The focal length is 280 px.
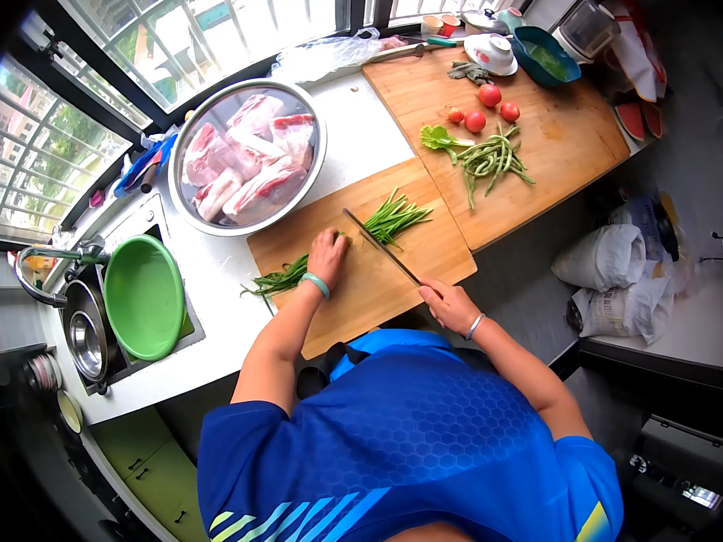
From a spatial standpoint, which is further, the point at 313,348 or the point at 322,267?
the point at 313,348

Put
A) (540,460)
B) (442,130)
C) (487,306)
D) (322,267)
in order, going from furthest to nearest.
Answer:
(487,306) → (442,130) → (322,267) → (540,460)

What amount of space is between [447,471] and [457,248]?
1.676 ft

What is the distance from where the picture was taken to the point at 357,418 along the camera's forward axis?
20.8 centimetres

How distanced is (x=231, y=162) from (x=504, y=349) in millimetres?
632

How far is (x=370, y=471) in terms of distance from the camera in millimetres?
158

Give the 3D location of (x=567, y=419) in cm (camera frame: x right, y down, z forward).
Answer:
(26.0, 19.7, 24.5)

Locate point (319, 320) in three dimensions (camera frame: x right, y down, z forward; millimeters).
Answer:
(-91, 106, 588)

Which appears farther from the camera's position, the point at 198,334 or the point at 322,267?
the point at 198,334

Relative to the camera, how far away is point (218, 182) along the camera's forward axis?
0.487 m

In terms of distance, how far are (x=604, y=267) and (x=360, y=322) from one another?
52.22 inches

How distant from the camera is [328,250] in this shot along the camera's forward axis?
1.734 ft

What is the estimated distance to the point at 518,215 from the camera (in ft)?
2.006

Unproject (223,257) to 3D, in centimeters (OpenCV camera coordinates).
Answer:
(-33.2, -3.0, 60.9)

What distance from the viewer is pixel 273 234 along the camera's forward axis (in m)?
0.598

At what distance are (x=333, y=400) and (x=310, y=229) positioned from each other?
41.7 cm

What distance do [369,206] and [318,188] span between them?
0.125 meters

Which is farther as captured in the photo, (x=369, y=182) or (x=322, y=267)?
(x=369, y=182)

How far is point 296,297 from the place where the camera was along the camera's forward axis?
0.481m

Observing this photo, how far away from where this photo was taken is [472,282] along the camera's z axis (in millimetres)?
1761

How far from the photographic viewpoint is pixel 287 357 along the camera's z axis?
0.378m

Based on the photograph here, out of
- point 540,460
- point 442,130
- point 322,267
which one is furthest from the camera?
point 442,130

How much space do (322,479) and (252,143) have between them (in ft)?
1.906
